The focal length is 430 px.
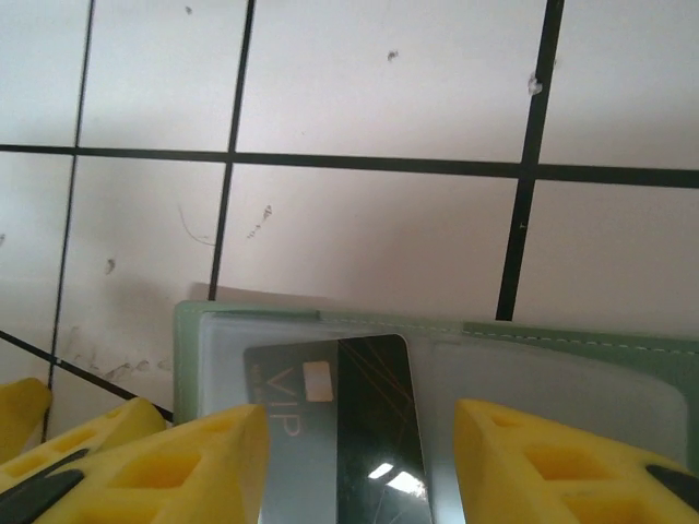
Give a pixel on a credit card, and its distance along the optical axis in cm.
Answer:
(344,399), 12.0 cm

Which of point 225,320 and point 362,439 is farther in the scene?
point 225,320

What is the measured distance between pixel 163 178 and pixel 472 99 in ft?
0.40

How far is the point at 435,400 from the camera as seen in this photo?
111 millimetres

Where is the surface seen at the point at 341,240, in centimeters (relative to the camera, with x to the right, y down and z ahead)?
(-0.2, -0.8, 13.1)

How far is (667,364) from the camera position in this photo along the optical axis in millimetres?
90

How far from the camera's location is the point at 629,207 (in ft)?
0.31

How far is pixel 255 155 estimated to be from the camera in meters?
0.15

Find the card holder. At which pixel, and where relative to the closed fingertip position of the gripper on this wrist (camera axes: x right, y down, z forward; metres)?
[437,329], offset (0.021, -0.018, 0.022)

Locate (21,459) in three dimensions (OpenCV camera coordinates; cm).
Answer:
(-8.8, 5.2, 11.5)

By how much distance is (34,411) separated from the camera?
0.655 feet

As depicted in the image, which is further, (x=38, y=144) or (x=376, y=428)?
(x=38, y=144)

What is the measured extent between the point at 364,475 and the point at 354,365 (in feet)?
0.10

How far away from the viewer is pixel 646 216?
0.09 meters

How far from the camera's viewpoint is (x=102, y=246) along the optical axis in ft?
0.62

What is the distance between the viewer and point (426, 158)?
0.388 feet

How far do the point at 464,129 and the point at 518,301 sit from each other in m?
0.05

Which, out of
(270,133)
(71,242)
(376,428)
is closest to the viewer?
(376,428)
